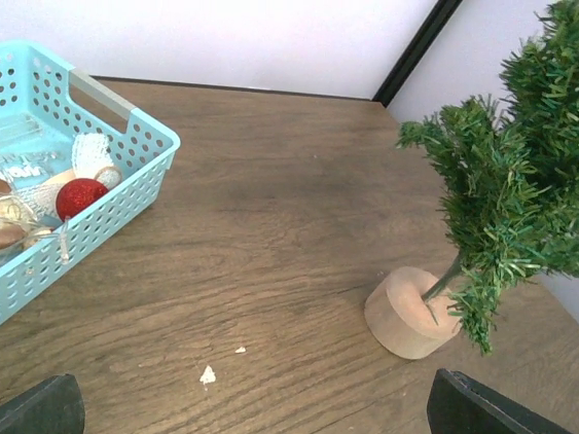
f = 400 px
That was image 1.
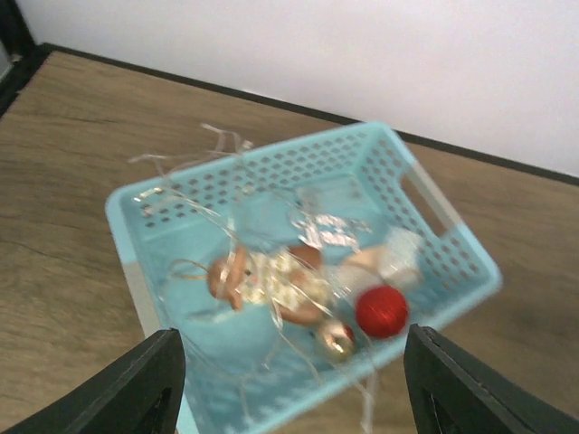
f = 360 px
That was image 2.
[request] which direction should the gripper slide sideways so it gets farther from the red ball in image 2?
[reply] left
